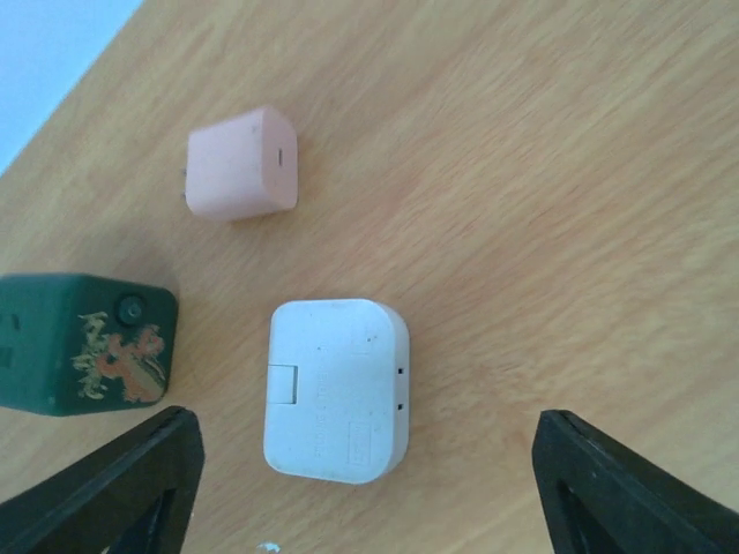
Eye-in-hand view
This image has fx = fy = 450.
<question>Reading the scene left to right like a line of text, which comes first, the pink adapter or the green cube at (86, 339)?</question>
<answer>the green cube</answer>
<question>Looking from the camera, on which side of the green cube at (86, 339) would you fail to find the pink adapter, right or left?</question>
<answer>left</answer>
